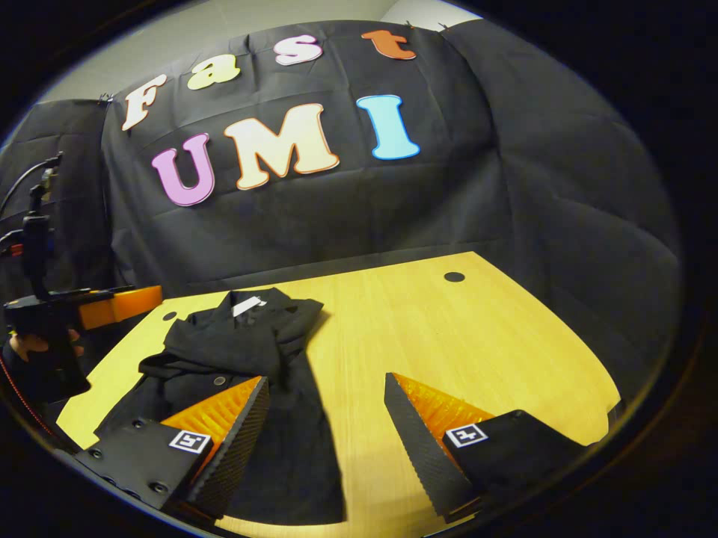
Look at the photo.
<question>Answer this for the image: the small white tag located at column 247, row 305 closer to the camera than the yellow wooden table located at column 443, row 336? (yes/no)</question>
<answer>No</answer>
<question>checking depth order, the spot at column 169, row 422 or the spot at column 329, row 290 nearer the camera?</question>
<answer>spot at column 169, row 422</answer>
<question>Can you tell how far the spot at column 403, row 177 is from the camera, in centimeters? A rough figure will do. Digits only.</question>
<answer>83</answer>
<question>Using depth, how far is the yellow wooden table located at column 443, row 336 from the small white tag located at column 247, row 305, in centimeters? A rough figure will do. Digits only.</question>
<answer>49</answer>
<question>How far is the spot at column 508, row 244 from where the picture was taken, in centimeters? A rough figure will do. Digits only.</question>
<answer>99</answer>
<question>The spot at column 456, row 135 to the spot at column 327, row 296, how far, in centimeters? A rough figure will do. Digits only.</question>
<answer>83</answer>
